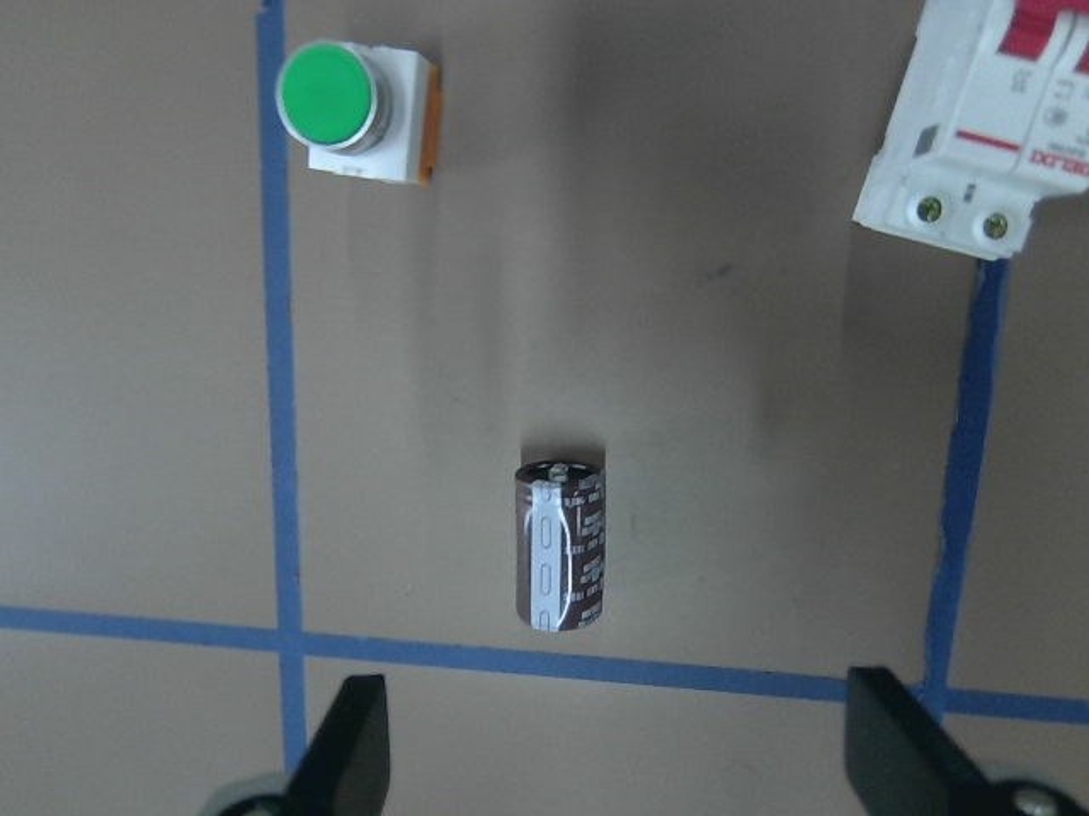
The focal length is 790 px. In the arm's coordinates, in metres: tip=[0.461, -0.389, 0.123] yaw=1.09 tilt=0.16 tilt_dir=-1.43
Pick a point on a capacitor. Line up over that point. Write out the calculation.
Capacitor: at (557, 493)
Going straight down, the gripper lands at: (629, 504)
Offset right in the image ≈ -0.021 m
Offset up in the image ≈ 0.013 m
Image right, in the arm's axes = (cos(yaw), sin(yaw)) = (cos(1.09), sin(1.09)) = (0.462, 0.887)
Image up, in the arm's axes = (-sin(yaw), cos(yaw)) = (-0.887, 0.462)
Move = offset right × image right + offset up × image up = -0.021 × (0.462, 0.887) + 0.013 × (-0.887, 0.462) = (-0.021, -0.013) m
Goal = tip + move = (0.461, -0.389) + (-0.021, -0.013) = (0.440, -0.402) m
Length of the move = √((-0.021)² + (-0.013)²) = 0.025 m
Lined up already (within 0.02 m)? 0.025 ≥ 0.02, so no
